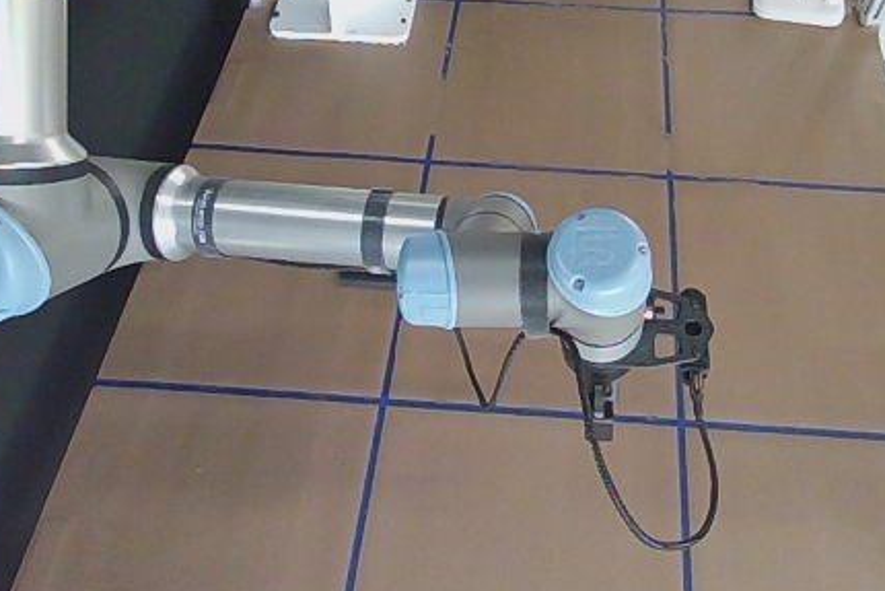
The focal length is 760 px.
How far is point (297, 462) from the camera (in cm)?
97.8
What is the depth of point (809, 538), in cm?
92.6
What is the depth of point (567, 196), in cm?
122.1
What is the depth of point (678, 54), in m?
1.40
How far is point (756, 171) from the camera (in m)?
1.25
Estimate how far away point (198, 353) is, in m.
1.07
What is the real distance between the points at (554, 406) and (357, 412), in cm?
26.4
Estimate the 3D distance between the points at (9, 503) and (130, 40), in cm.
70.3
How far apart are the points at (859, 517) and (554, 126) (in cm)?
72.4
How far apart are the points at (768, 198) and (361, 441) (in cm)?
71.7
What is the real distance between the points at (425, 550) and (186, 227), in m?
0.49
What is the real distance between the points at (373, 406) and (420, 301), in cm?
50.3
